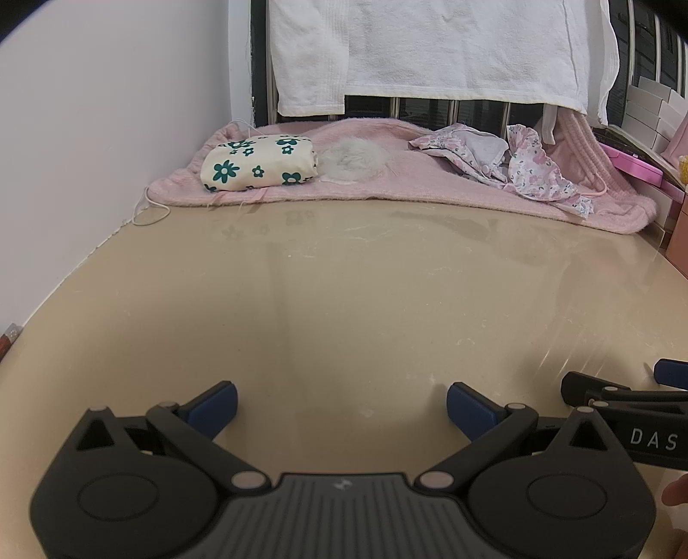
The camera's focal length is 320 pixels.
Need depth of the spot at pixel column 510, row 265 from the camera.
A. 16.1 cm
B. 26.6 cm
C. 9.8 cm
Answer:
B. 26.6 cm
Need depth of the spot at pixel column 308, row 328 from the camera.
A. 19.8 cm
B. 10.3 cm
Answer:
A. 19.8 cm
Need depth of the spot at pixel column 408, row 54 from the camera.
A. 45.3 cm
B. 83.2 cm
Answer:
A. 45.3 cm
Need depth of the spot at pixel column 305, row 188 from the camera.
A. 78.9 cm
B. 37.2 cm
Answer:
B. 37.2 cm
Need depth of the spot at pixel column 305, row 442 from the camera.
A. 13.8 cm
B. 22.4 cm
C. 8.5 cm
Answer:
A. 13.8 cm
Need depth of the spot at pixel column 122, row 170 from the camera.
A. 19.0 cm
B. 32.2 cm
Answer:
B. 32.2 cm
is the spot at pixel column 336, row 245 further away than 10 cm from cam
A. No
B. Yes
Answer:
B. Yes
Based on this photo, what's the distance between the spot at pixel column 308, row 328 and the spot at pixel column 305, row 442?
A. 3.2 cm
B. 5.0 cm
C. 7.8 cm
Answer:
C. 7.8 cm
